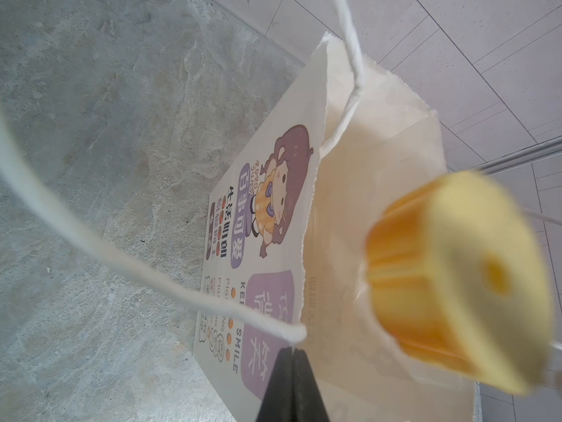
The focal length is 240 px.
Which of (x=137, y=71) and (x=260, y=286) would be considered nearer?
(x=260, y=286)

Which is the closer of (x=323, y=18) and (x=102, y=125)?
(x=102, y=125)

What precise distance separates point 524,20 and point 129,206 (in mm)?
740

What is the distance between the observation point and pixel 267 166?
17.0 centimetres

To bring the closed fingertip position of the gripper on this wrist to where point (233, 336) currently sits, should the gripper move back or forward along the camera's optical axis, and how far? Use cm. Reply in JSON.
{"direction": "forward", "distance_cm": 6.9}

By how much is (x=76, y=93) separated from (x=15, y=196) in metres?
0.132

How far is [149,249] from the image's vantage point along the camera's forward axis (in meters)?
0.304

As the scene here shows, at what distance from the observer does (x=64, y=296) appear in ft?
0.843

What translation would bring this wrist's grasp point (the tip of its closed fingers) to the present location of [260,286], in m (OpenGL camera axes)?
(-0.015, 0.012, -0.048)

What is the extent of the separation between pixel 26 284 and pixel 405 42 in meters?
0.721

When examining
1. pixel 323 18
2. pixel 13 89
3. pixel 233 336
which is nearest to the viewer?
pixel 233 336

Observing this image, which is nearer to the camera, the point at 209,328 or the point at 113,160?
the point at 209,328

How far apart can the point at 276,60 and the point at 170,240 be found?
0.388 m

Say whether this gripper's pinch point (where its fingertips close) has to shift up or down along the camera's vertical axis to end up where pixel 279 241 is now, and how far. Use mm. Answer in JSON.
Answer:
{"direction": "up", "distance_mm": 39}

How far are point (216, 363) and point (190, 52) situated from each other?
420mm

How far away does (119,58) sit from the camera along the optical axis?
1.116 ft

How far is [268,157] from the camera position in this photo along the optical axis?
17.2cm

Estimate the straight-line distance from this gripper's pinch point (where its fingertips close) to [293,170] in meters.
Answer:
0.085

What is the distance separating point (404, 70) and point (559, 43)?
275mm

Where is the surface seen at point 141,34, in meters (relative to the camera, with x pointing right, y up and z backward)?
(-0.202, 0.240, -0.362)

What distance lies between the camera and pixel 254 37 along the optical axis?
1.546 feet

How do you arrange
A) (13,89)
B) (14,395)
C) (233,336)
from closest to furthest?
(233,336) → (14,395) → (13,89)

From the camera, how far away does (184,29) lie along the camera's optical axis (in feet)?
1.311

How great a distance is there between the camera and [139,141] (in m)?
0.327

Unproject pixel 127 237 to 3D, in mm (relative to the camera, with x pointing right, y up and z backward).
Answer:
(-187, -31, -296)

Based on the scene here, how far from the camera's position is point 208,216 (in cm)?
34.7

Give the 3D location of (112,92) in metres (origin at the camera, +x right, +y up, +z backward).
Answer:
(-0.221, 0.145, -0.325)
